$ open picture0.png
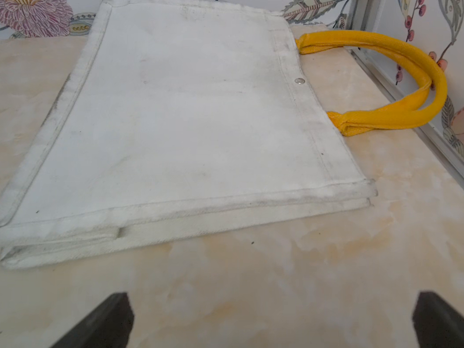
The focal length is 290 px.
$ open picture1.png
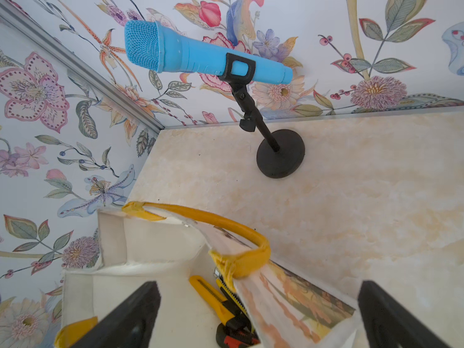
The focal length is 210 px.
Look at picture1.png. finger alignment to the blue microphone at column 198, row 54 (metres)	0.07 to the left, 0.10 up
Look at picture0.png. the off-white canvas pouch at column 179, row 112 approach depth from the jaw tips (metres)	0.20
